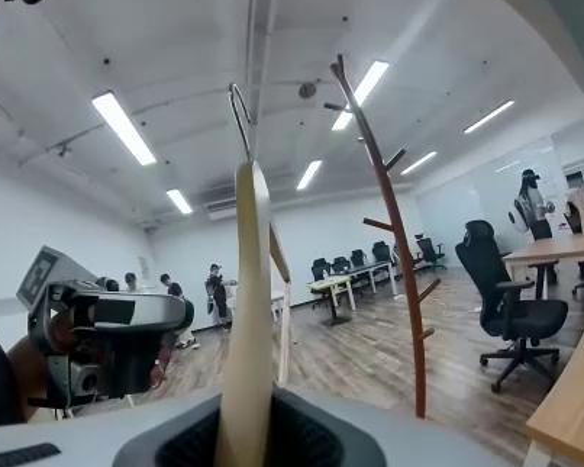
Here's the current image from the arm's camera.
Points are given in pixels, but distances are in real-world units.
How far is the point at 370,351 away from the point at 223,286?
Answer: Around 11.5 feet.
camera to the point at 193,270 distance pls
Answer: The point at 193,270 sits about 16.1 feet away.
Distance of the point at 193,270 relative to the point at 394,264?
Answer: Looks like 17.7 feet.
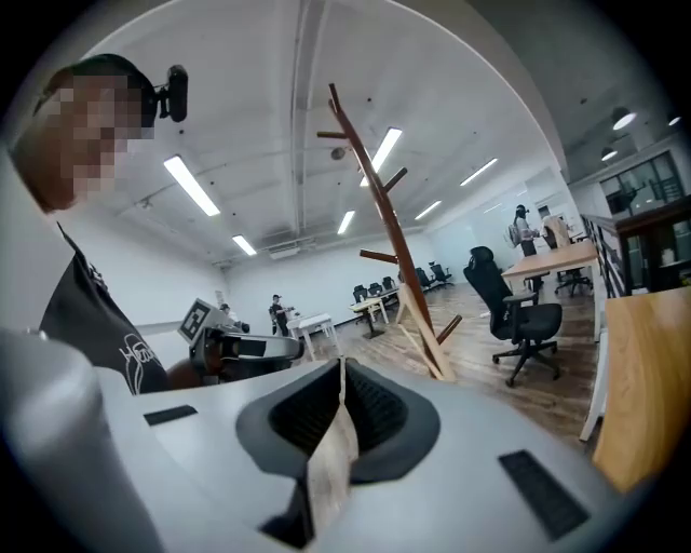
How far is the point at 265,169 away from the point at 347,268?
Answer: Around 12.3 feet.
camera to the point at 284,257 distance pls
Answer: The point at 284,257 sits about 16.5 feet away.
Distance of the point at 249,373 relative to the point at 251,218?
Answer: Looks like 13.3 feet.
